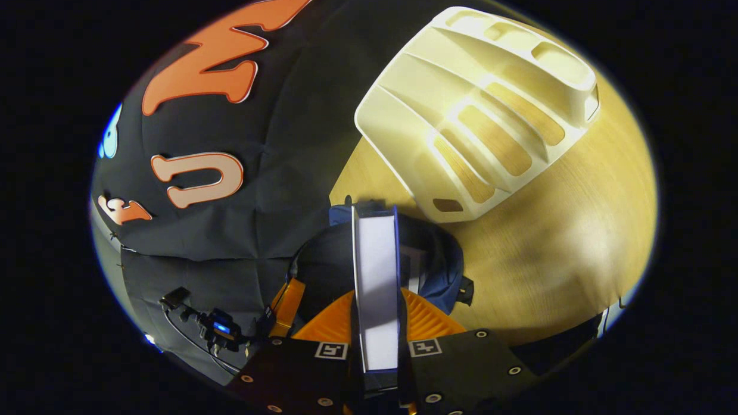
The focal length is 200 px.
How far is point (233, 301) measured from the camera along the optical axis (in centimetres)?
72.4

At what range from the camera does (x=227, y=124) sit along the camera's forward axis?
312mm

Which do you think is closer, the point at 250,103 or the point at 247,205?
the point at 250,103

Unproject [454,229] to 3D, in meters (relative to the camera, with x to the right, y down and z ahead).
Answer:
(0.161, 0.047, 0.333)

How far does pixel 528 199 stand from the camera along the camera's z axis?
8.19 inches

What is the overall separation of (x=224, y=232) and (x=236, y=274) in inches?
8.78

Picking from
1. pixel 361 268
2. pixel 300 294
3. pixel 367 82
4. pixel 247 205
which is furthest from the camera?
pixel 247 205

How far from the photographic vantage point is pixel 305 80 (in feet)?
1.042

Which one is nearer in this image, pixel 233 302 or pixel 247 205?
pixel 247 205

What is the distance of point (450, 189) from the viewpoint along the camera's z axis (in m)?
0.314

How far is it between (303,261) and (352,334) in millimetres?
211

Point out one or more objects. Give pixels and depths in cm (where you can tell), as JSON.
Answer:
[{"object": "table", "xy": [559, 229]}, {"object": "bookshelf", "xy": [481, 111], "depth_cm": 25.4}, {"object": "book", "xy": [376, 270], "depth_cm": 12.9}]

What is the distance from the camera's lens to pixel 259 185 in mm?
573

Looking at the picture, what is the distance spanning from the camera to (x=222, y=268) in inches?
24.55

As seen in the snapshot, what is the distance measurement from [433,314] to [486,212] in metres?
0.248

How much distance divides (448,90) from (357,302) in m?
0.368

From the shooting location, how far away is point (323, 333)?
0.251 ft

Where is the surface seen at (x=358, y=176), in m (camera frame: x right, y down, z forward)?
(-0.036, -0.119, 0.638)
